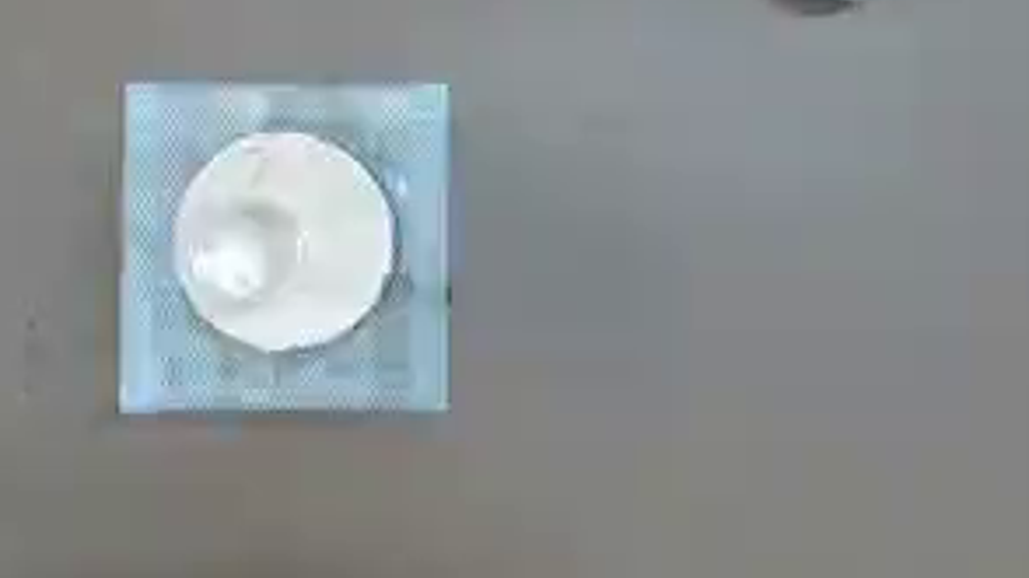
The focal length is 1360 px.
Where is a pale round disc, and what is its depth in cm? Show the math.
Position in the image: (281, 222)
Edge pixels: (206, 164), (359, 318)
Apparent span = √((359 − 206)² + (318 − 164)²) = 217 px
Real span ≈ 8.3 cm
Distance = focal length × real span ÷ apparent span = 1360 × 8.3 ÷ 217 = 52.0 cm
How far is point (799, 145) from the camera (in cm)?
63.3
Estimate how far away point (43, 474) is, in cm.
65.1
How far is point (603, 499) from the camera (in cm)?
64.2
